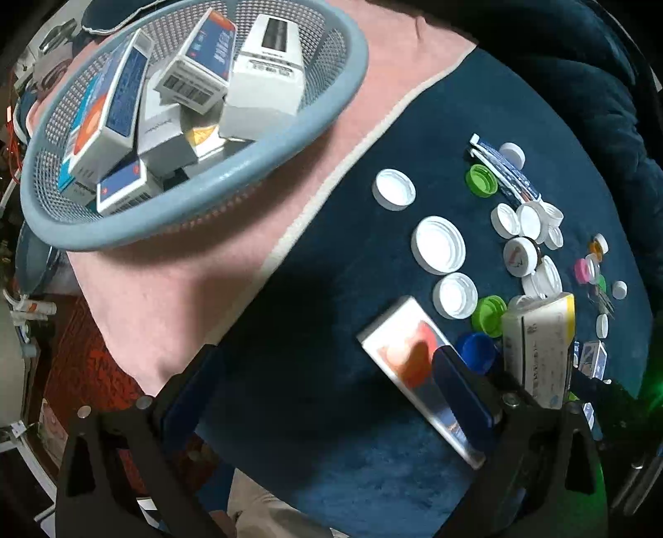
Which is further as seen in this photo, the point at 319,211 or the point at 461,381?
the point at 319,211

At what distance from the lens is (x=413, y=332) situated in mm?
136

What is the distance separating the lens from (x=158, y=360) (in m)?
0.13

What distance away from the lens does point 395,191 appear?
0.16 metres

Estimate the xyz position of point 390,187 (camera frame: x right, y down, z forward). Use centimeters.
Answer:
(4.0, -6.1, 16.0)

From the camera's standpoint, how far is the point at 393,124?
18.1cm

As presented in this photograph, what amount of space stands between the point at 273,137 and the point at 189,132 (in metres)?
0.06

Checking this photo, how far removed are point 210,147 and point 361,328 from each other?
13.8 cm

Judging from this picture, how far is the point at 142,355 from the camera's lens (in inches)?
5.03

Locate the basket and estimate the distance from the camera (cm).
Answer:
[232, 182], 8.6 cm

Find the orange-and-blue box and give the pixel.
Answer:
[414,368]

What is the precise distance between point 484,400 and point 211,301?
5.70 inches

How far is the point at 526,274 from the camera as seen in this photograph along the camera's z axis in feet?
0.52

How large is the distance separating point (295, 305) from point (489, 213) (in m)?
0.17

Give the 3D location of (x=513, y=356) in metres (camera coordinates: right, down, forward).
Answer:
(0.124, 0.054, 0.135)

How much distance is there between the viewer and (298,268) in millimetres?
149

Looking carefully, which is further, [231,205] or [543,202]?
[543,202]

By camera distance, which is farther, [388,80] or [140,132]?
[388,80]

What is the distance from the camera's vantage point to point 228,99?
0.293 feet
